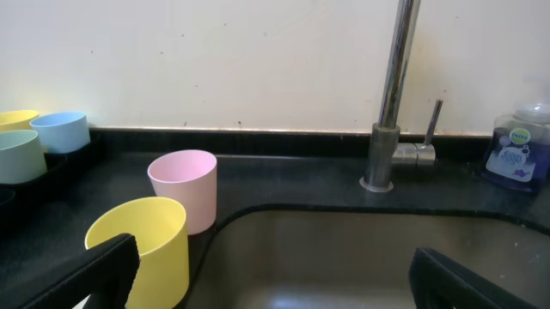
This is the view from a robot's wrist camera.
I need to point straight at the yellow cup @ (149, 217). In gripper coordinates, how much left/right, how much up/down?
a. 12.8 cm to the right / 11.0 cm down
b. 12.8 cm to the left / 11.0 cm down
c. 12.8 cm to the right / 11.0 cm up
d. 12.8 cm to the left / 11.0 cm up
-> b
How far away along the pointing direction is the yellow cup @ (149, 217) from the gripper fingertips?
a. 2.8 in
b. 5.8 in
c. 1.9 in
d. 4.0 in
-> b
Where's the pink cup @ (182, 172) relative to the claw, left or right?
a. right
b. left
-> b
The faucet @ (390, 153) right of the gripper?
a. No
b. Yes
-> b
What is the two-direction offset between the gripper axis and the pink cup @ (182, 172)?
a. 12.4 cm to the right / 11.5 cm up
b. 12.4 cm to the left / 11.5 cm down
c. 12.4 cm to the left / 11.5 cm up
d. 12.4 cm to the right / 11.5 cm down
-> b
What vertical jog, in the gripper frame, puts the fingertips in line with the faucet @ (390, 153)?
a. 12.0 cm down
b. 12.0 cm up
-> a
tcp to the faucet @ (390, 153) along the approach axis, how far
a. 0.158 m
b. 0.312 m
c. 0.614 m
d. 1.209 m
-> b
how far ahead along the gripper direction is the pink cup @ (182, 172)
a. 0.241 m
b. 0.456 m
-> a
